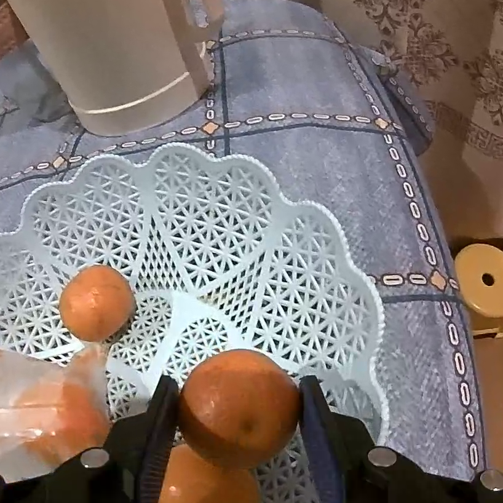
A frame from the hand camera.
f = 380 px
Input: Is it wrong to say that the yellow stool at pixel (490, 281) sits left of the orange at pixel (240, 404) from the camera's point of view?
(A) no (B) yes
Output: (B)
Input: If this scene were split into depth-ordered layers for compositing, would the layer for the yellow stool at pixel (490, 281) sit below the layer for the orange at pixel (240, 404)?
(A) yes (B) no
Output: (A)
